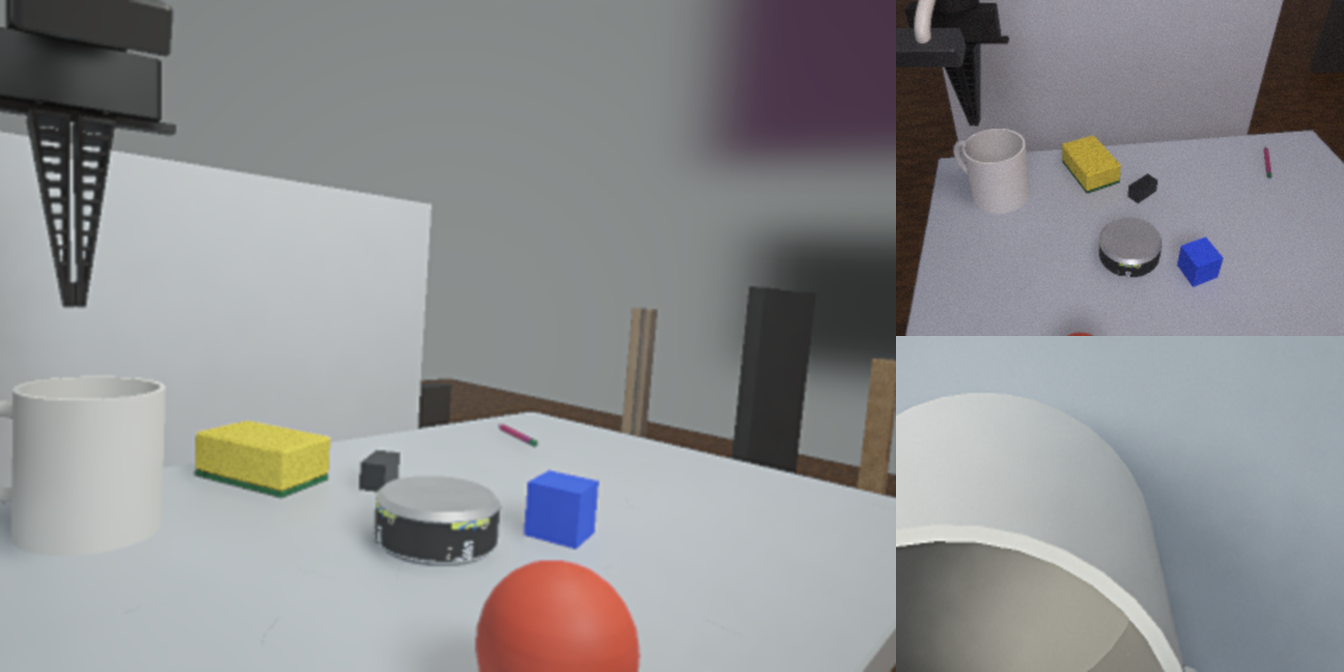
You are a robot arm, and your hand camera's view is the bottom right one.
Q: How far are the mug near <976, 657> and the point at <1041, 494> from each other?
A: 0.097 meters
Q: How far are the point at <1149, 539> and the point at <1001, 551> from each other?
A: 0.052 meters
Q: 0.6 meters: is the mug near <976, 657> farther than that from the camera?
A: no
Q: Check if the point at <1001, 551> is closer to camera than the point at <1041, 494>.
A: no
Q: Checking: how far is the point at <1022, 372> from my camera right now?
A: 0.285 meters
